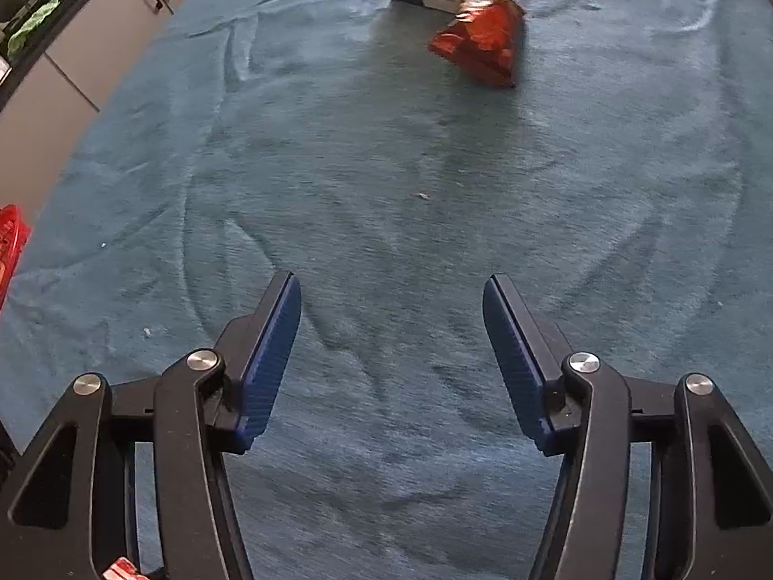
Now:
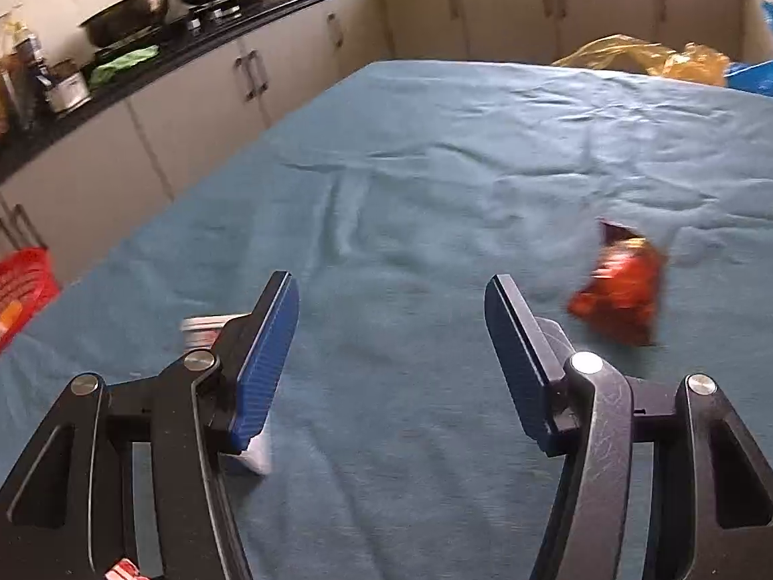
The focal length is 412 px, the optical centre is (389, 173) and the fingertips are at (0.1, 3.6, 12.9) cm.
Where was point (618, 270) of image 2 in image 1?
[477, 16]
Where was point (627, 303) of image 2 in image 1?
[487, 46]
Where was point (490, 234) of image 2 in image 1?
[362, 27]
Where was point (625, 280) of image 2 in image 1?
[484, 24]
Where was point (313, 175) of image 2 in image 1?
[211, 35]
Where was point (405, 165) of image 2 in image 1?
[286, 0]
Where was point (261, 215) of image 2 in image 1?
[174, 81]
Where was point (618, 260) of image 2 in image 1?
[476, 6]
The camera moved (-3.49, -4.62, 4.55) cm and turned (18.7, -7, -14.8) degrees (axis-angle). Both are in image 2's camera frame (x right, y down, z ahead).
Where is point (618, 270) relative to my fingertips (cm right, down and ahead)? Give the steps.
Same point in image 1: (477, 16)
Lens distortion: too large to triangulate
Depth by eye ≈ 16.9 cm
Right of the camera ≈ 10.8 cm
Down from the camera ≈ 4.6 cm
Offset = (right, down, depth) - fingertips = (10.8, 4.6, 16.9) - (0.1, 3.6, 12.9) = (10.7, 1.0, 4.0) cm
Would the fingertips close on that exact spot? no
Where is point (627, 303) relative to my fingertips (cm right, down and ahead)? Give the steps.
Same point in image 1: (487, 46)
Lens distortion: too large to triangulate
Depth by eye ≈ 15.8 cm
Right of the camera ≈ 10.8 cm
Down from the camera ≈ 5.9 cm
Offset = (right, down, depth) - fingertips = (10.8, 5.9, 15.8) - (0.1, 3.6, 12.9) = (10.7, 2.3, 2.9) cm
Would the fingertips close on that exact spot? no
